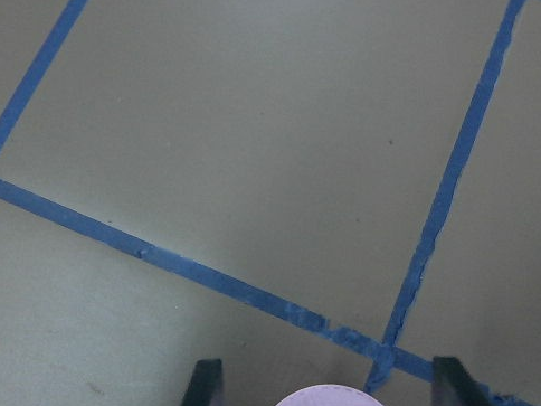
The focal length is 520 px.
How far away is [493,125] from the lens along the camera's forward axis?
0.29 meters

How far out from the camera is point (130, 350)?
0.27 m

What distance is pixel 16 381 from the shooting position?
0.883 ft

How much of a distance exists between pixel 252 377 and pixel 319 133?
0.451ft

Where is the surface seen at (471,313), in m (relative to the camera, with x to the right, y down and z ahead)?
(0.106, 0.059, 0.272)

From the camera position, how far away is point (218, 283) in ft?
0.91

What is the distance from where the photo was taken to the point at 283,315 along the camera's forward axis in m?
0.27

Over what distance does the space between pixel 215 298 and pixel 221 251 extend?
0.03 metres

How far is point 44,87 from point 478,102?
0.25m

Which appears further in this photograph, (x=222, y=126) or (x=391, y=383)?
(x=222, y=126)

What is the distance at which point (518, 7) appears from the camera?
12.28 inches

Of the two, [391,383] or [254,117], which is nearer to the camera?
[391,383]

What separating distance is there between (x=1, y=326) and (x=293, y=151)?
18.0cm

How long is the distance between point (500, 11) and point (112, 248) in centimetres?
26.8

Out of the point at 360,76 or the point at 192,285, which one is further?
the point at 360,76

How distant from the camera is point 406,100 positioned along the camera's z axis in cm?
29.9

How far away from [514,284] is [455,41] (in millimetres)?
146

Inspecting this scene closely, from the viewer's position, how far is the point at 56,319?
275 millimetres

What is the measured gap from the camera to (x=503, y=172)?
0.947 feet

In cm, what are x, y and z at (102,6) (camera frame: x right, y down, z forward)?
(-10.2, -12.0, 31.6)

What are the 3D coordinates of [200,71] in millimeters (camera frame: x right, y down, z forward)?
(-41, -78, 306)
